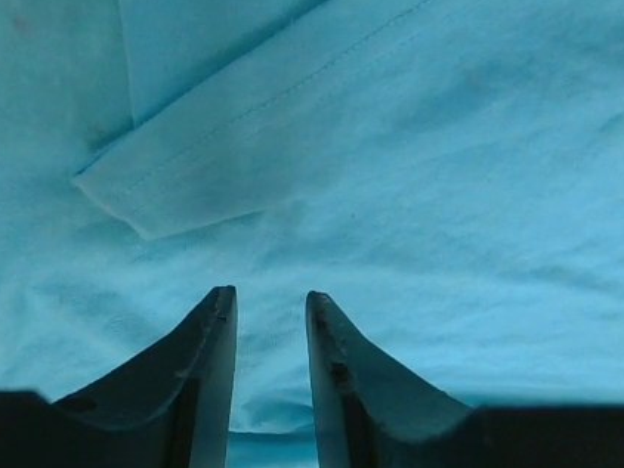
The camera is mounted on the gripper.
- Sideways, where's the cloth at column 445, row 102 compared to the fingertips?
- 4.5 cm right to line up with the cloth at column 445, row 102.
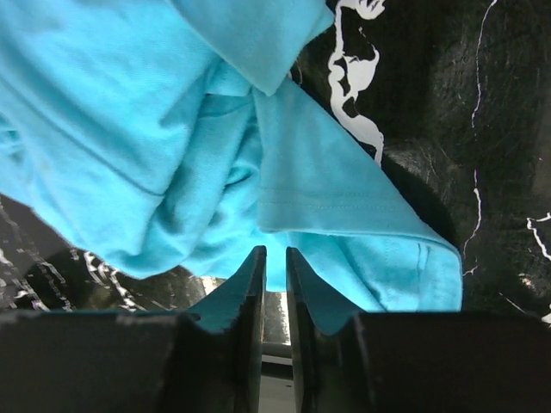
- Sideways, where's the cloth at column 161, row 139 compared to the fingertips?
- 5.1 cm left to line up with the cloth.
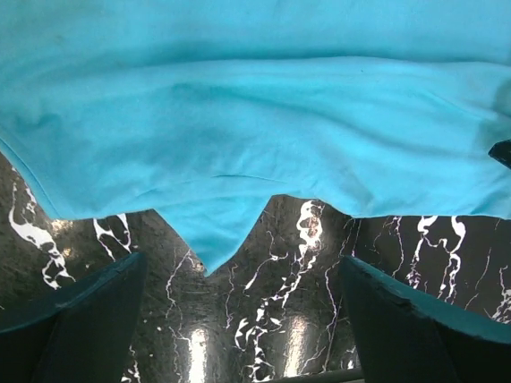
- Sideways, where's the cloth at column 189, row 109 compared to the fingertips?
- 3.9 cm left to line up with the cloth at column 189, row 109.
